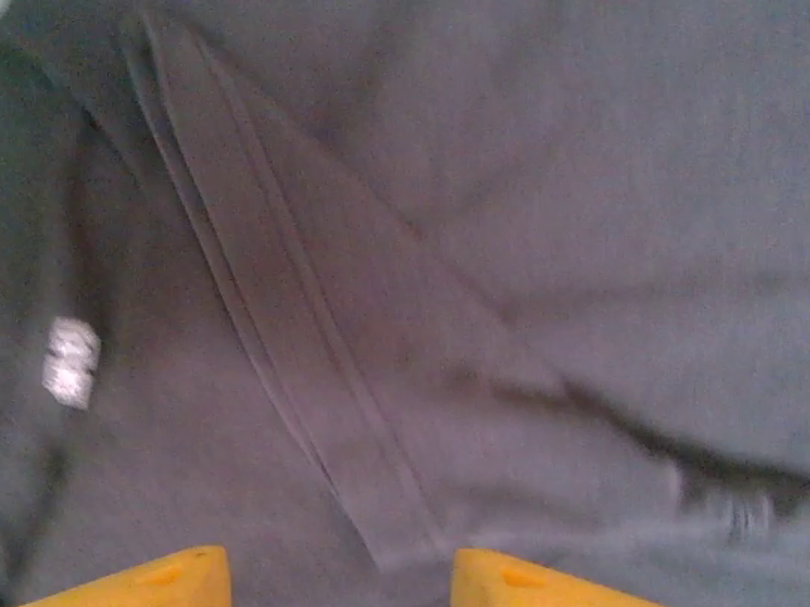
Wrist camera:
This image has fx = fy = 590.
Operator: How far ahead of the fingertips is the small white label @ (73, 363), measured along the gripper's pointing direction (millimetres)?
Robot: around 88 mm
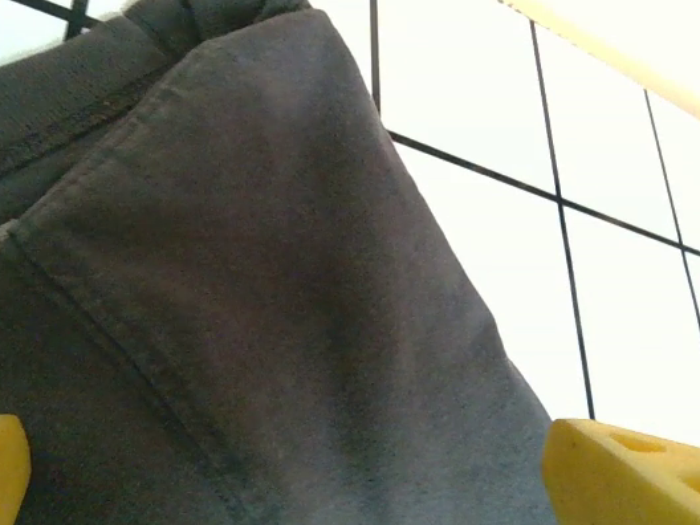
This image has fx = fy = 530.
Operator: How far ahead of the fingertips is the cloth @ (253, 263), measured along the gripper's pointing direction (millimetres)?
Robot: around 43 mm
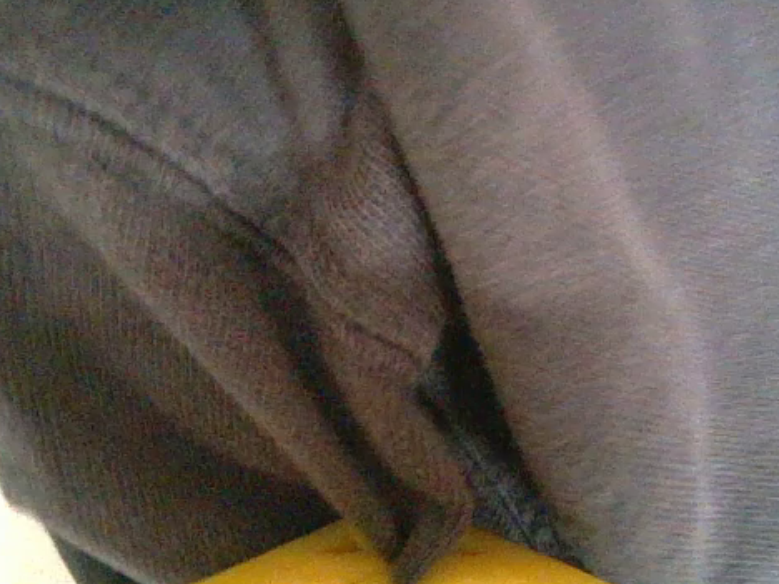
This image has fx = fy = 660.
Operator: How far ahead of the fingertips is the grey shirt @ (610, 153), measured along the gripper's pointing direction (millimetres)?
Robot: around 21 mm
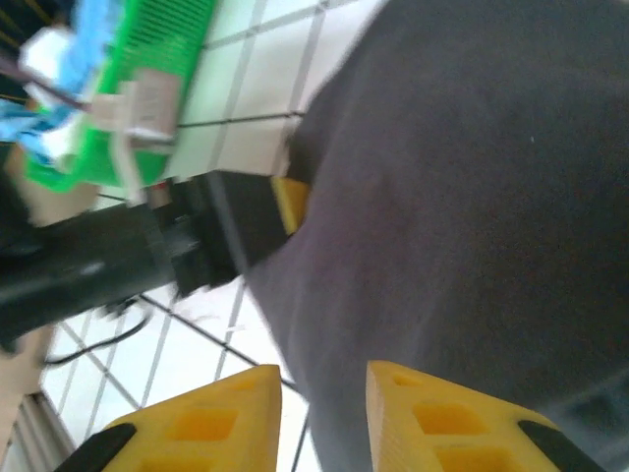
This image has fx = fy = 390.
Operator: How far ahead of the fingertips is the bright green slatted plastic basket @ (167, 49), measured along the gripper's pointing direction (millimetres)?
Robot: around 404 mm
